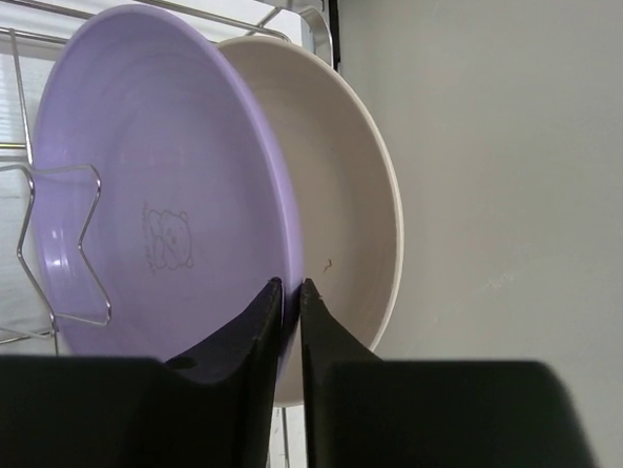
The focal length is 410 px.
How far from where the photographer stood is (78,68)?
196 millimetres

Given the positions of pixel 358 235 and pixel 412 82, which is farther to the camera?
pixel 412 82

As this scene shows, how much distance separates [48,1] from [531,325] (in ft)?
1.413

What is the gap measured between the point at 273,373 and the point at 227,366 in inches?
2.40

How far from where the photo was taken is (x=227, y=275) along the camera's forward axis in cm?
18.2

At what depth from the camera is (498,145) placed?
36.4 centimetres

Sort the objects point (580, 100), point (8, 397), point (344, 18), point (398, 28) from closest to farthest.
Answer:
point (8, 397)
point (580, 100)
point (398, 28)
point (344, 18)

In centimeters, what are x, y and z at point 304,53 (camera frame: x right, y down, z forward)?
(-0.3, -8.0, 18.4)

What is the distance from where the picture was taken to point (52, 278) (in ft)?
0.794

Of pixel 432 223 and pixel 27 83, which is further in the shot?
pixel 432 223

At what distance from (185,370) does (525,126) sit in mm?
360

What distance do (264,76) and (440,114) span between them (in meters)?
0.246

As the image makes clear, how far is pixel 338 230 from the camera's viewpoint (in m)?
0.208

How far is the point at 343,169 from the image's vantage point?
19.7 cm

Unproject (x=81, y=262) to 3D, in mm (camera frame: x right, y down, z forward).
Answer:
(-136, 17, 240)

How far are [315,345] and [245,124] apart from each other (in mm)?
91

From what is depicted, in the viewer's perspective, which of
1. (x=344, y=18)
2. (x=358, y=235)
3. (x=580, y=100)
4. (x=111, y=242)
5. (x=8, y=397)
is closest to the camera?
(x=8, y=397)

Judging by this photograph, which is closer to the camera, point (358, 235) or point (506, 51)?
point (358, 235)

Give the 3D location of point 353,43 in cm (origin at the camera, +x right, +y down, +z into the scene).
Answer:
(4.8, -21.7, 47.3)

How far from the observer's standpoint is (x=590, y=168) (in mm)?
313

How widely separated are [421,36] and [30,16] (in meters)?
0.328

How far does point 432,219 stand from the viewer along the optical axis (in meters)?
0.421

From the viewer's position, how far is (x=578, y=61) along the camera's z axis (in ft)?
1.024
